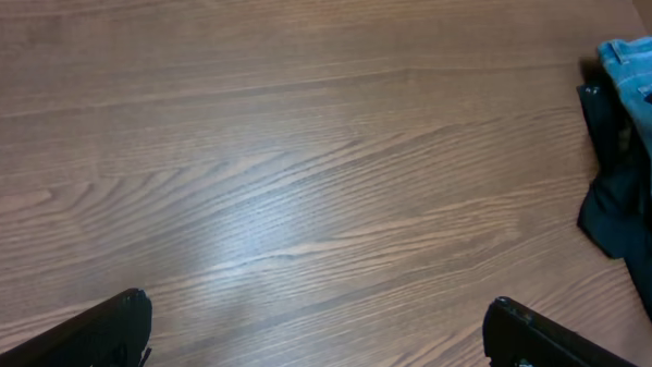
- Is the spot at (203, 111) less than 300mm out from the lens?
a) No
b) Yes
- a
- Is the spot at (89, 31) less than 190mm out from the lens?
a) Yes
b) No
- b
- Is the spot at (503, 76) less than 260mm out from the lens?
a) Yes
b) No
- b
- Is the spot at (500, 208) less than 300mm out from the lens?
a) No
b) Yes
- a
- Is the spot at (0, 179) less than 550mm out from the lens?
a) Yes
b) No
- a
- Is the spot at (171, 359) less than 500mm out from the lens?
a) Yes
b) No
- a
